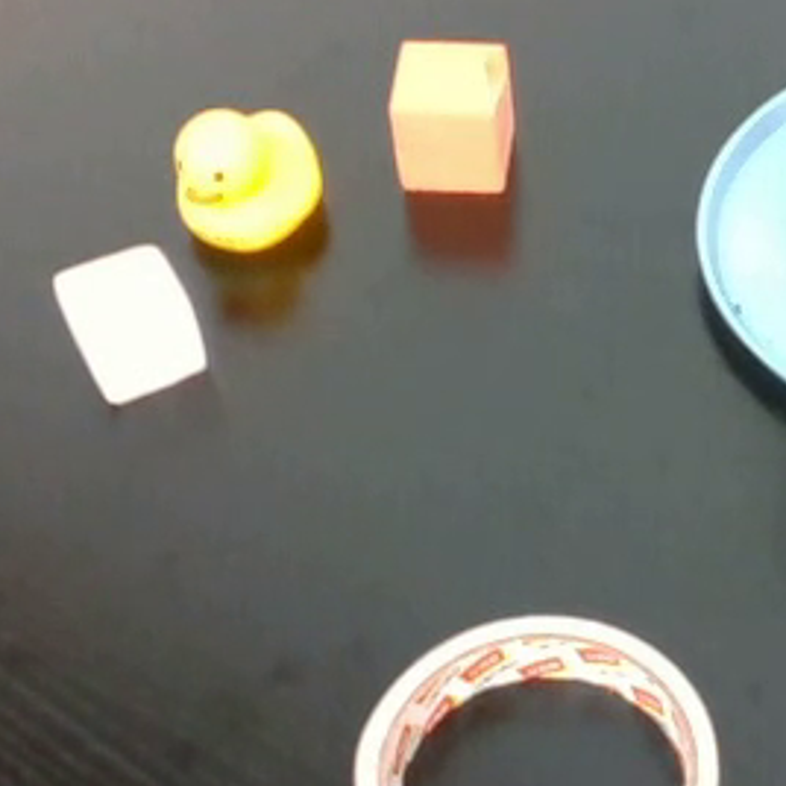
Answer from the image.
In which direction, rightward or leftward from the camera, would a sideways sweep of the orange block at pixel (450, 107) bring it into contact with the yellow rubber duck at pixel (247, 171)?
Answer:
Leftward.
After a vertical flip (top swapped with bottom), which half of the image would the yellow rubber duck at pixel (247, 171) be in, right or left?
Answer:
Left.
